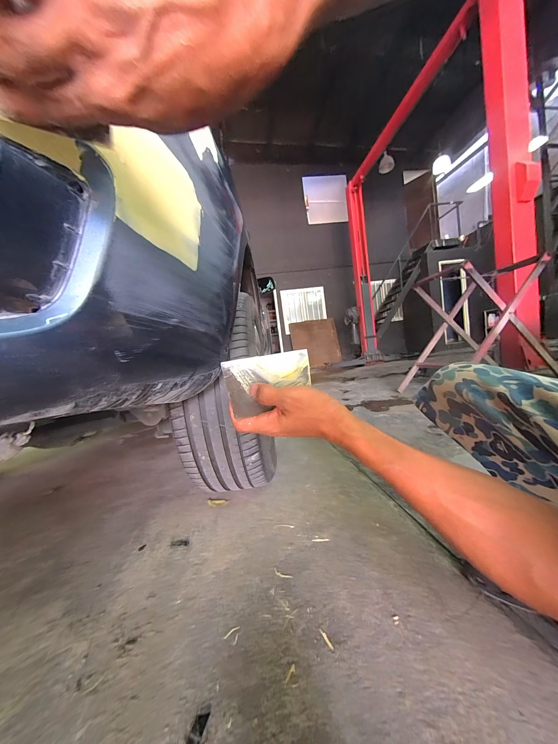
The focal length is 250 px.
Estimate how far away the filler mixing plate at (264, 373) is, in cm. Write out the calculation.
Edges: (227, 392), (311, 375)
Real span: about 11.5 cm
Apparent span = sqrt((311 - 227)^2 + (392 - 375)^2) = 86 px
Depth = focal length * real span / apparent span = 250 * 11.5 / 86 = 33.4 cm
